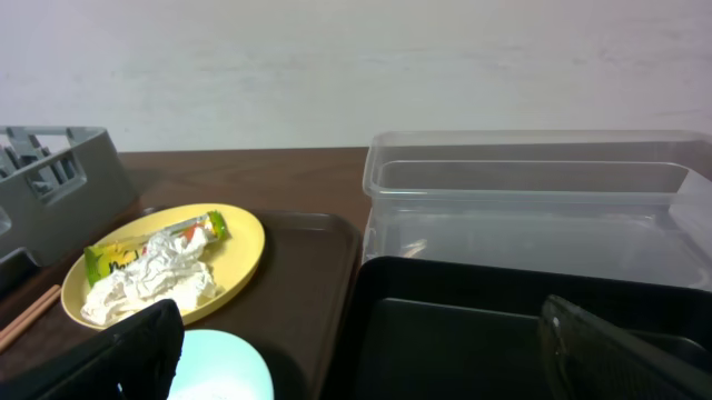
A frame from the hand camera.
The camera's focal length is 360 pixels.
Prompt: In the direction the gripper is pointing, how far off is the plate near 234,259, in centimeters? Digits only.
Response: 23.9

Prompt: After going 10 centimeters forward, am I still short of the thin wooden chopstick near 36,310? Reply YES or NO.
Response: YES.

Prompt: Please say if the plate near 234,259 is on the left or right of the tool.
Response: left

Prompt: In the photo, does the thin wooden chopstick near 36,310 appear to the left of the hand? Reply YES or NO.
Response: YES.

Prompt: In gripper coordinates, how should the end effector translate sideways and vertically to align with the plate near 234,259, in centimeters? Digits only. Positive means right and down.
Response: -12.4, 14.0

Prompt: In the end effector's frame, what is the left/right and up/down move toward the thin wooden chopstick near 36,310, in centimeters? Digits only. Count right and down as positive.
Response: -28.6, 15.5

